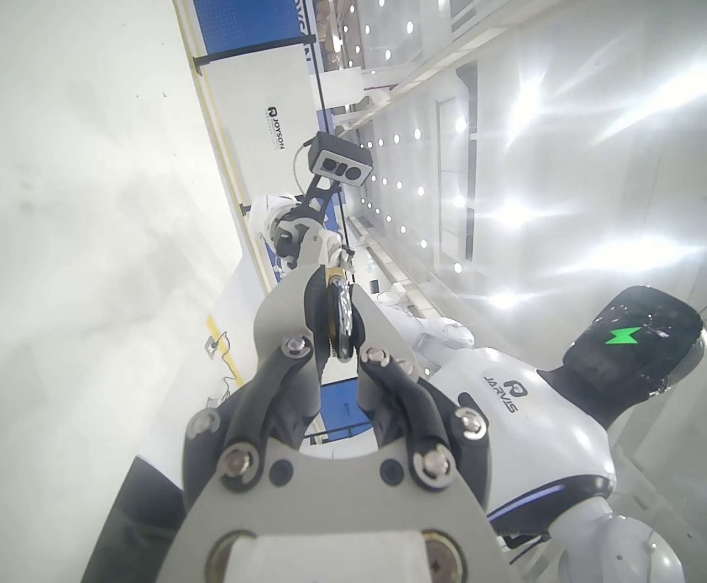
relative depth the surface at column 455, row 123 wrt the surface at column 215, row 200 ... 4.55 m
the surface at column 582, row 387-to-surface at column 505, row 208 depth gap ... 4.19 m
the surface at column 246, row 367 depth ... 2.22 m
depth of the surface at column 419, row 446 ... 0.06 m
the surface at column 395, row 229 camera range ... 7.87 m
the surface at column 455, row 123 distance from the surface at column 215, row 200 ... 6.09 m
